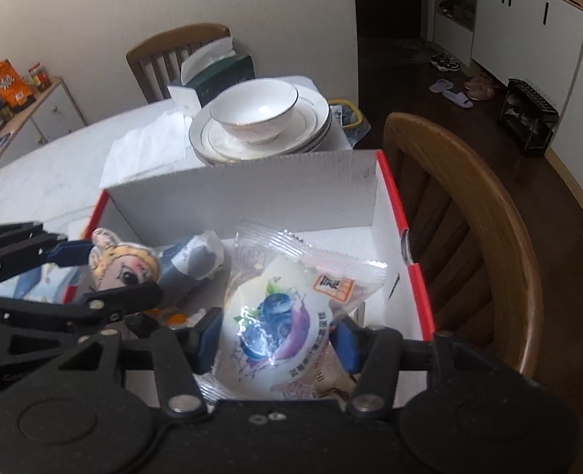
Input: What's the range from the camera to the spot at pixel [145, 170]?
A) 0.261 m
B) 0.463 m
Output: B) 0.463 m
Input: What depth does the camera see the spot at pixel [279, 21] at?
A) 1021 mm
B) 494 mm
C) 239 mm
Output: A) 1021 mm
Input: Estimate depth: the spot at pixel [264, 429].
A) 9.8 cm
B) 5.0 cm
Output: B) 5.0 cm
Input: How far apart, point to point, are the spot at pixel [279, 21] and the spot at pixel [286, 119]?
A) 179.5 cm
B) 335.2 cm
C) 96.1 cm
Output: C) 96.1 cm
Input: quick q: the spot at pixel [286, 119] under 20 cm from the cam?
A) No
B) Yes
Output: A) No
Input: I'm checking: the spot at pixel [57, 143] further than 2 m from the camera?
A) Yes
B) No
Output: B) No
